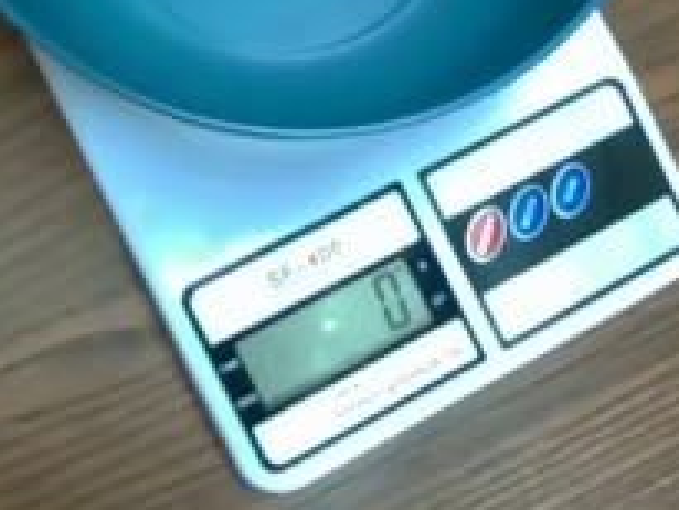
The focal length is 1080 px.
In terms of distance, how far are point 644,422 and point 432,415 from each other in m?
0.065

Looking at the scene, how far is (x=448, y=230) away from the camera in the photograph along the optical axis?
0.991ft

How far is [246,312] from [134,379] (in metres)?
0.040

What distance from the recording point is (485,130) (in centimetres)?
30.4

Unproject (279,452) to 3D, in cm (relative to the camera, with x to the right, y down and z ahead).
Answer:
(-1.6, 5.2, 29.3)

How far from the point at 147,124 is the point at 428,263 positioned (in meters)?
0.086

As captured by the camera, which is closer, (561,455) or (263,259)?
(263,259)

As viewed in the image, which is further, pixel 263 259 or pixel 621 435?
pixel 621 435

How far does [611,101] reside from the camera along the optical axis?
311mm

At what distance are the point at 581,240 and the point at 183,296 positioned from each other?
0.372ft

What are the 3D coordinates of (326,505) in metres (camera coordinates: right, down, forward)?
(-0.003, 0.070, 0.308)

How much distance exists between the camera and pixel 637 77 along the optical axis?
336 millimetres

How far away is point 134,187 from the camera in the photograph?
29.2 centimetres

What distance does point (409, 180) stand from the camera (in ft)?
0.986

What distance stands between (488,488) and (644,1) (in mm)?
161

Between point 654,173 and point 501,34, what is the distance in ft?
0.253

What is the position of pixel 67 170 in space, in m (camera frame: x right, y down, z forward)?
(-0.077, -0.024, 0.312)

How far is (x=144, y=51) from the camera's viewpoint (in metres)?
0.272

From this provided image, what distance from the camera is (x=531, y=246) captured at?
1.004 feet

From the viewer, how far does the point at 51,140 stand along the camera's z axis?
1.025 ft

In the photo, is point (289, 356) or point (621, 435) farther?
point (621, 435)
